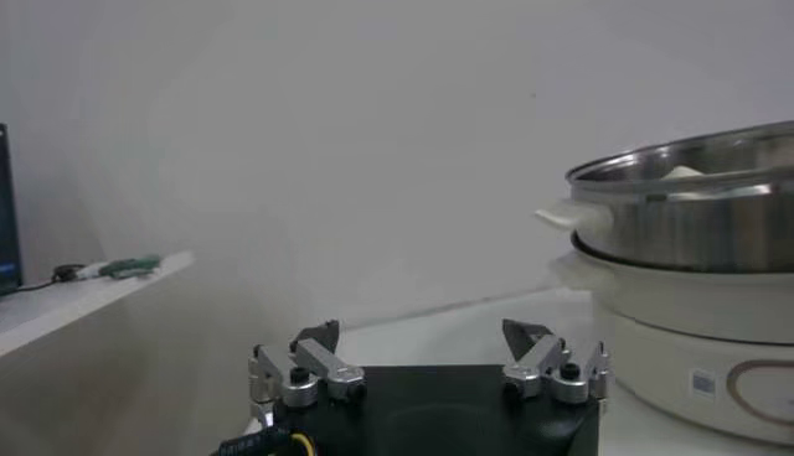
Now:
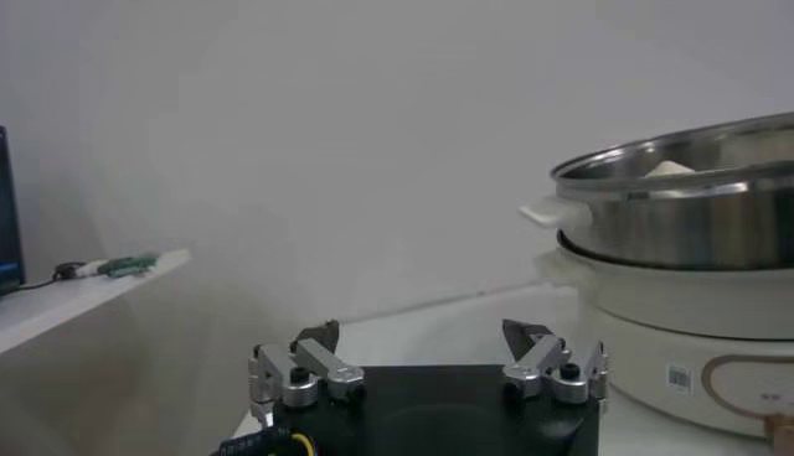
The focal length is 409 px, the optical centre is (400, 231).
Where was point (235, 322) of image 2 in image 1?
[236, 326]
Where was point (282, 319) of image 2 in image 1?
[284, 322]
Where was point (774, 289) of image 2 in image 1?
out of view
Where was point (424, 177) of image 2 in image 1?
[431, 180]
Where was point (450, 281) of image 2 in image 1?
[456, 286]
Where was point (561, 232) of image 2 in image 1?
[576, 235]
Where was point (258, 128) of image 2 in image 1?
[263, 129]
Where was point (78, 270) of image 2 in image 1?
[79, 272]
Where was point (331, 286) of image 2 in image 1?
[335, 290]
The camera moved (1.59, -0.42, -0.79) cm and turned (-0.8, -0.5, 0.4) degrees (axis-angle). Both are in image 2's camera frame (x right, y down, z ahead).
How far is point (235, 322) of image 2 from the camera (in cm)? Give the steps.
Match in image 1: (236, 326)
Lens distortion: small
Corrected for the turn = (236, 326) rotated by (0.8, 0.5, -0.4) degrees = (241, 321)
Disparity in x = 241 − 235 = 6 px, too small to triangulate
Depth by eye ≈ 78.6 cm
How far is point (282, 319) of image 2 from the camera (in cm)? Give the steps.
Match in image 1: (284, 322)
Lens distortion: small
Corrected for the turn = (284, 322) rotated by (0.8, 0.5, -0.4) degrees = (289, 317)
Disparity in x = 289 − 282 = 7 px, too small to triangulate
Depth by eye ≈ 77.6 cm
